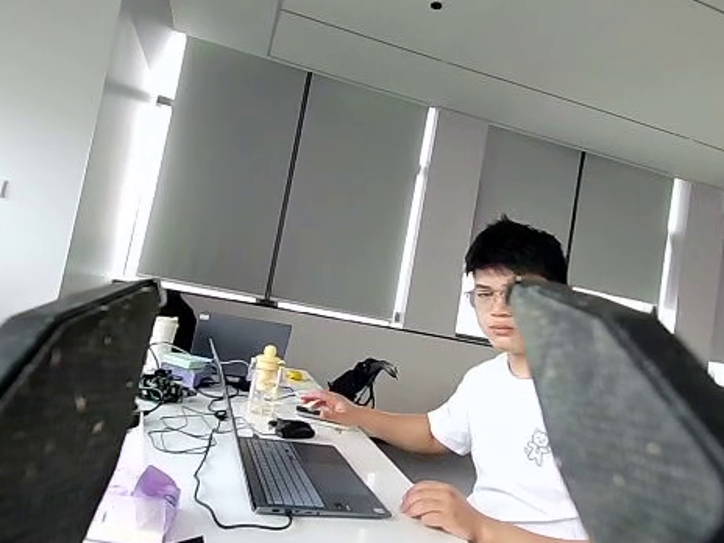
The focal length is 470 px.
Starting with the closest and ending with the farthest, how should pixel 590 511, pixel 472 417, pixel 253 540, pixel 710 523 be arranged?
1. pixel 710 523
2. pixel 590 511
3. pixel 253 540
4. pixel 472 417

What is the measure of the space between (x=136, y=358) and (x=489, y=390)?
1.036 meters

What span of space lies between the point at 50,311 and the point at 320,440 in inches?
46.10

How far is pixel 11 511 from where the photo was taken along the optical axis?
6.0 cm

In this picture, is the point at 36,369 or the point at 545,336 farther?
the point at 545,336

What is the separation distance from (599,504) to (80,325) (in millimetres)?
83

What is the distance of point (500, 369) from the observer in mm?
1050

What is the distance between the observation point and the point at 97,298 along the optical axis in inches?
3.03

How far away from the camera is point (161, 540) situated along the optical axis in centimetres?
61.2

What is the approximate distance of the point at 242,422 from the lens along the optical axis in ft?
3.937

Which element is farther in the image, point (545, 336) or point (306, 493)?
point (306, 493)

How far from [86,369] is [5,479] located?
1.8cm

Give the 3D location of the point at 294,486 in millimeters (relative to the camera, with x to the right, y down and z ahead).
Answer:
(-123, 386, 858)

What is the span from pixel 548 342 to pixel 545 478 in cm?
95.9

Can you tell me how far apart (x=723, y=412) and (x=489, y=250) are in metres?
0.930

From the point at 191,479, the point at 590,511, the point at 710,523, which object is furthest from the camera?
the point at 191,479

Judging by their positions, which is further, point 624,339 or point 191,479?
point 191,479

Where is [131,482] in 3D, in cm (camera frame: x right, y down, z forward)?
(-30.4, 27.9, 62.5)

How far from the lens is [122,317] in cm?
8.2

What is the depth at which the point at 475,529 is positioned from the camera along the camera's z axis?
795 millimetres

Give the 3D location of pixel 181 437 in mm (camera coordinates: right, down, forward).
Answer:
(-389, 358, 1021)

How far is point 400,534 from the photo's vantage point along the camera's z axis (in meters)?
0.771

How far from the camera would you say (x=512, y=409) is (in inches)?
38.63
